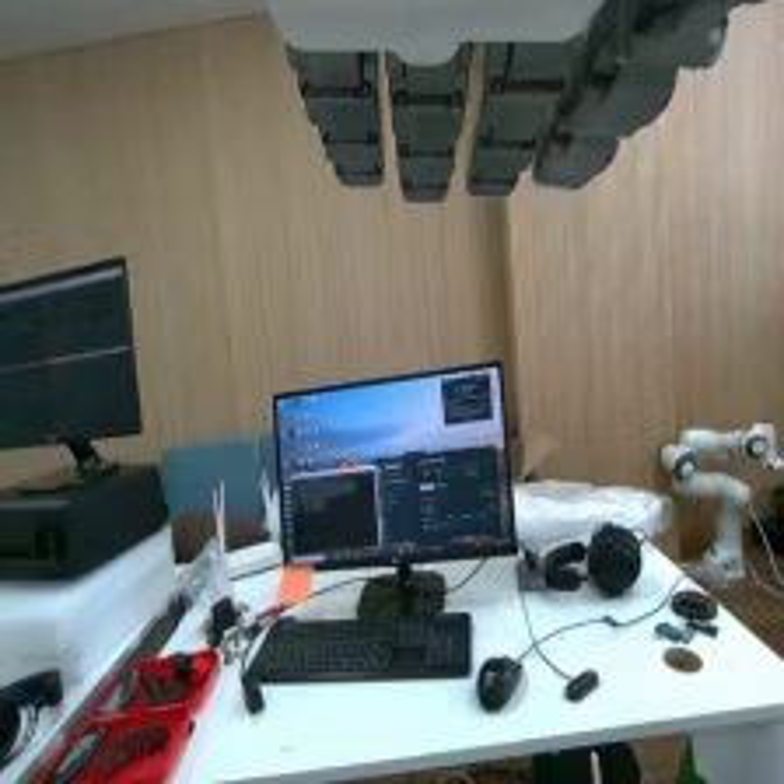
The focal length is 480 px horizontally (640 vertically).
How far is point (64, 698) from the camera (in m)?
0.957
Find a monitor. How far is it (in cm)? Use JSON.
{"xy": [400, 470], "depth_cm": 109.6}
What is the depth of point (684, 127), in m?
2.575
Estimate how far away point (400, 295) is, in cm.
274.8
